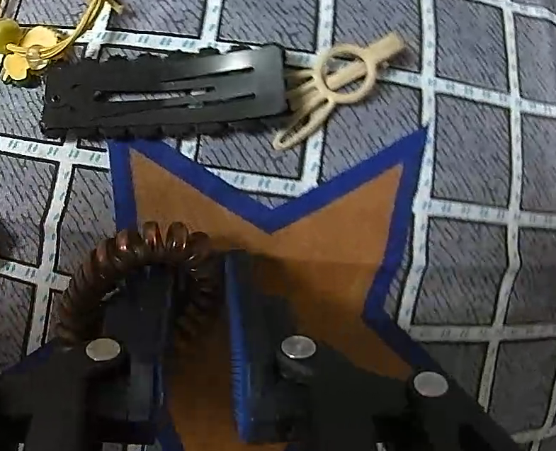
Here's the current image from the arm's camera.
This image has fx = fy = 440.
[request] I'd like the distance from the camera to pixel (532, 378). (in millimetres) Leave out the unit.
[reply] 145
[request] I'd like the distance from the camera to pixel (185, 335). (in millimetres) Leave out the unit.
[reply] 118
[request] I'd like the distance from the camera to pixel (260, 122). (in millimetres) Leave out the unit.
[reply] 135
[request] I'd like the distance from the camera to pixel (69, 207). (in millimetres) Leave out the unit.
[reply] 128
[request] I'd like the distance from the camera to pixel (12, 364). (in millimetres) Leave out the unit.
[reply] 125
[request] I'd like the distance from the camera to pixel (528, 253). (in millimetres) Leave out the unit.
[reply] 145
